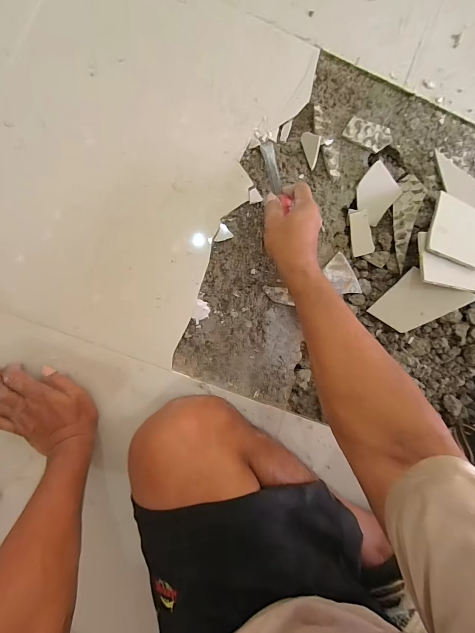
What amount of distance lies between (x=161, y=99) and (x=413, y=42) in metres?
0.45

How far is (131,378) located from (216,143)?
0.40m

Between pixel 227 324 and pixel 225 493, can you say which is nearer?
pixel 225 493

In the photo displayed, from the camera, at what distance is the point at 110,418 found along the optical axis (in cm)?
46.8

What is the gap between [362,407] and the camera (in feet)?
1.03

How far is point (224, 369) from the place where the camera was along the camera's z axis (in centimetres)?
50.3

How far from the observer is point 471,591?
0.18 meters

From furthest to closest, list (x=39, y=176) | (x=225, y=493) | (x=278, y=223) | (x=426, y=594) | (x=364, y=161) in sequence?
1. (x=364, y=161)
2. (x=39, y=176)
3. (x=278, y=223)
4. (x=225, y=493)
5. (x=426, y=594)

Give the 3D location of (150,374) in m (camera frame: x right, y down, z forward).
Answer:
(-0.137, 0.091, 0.476)

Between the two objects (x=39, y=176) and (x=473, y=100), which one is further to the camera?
(x=473, y=100)

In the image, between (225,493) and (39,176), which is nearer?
(225,493)

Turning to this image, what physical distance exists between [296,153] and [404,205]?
0.703ft

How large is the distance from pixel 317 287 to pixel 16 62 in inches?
22.72

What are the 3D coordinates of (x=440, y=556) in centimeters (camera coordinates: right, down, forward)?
(13.3, 15.7, 19.7)

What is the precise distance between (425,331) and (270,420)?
308 millimetres

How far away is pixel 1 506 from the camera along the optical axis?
1.487 feet

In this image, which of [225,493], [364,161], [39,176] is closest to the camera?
[225,493]

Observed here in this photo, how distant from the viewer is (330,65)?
0.52 meters

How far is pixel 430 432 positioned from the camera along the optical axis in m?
0.28

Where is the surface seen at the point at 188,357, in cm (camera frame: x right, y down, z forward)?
(-8.1, 6.8, 49.6)

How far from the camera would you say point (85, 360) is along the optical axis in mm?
472

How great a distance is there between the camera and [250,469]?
1.212 ft

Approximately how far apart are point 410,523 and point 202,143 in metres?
0.55
